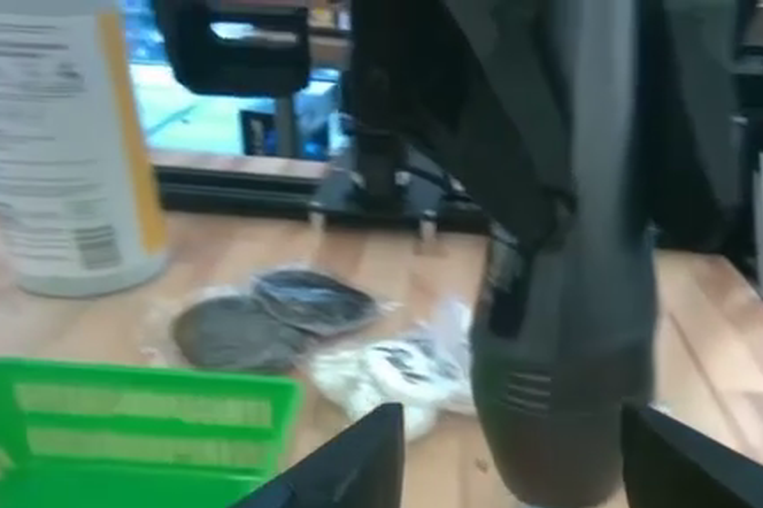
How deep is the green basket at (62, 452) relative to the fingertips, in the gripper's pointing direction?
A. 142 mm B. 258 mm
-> A
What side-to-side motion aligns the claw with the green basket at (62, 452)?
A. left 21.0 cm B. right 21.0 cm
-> A
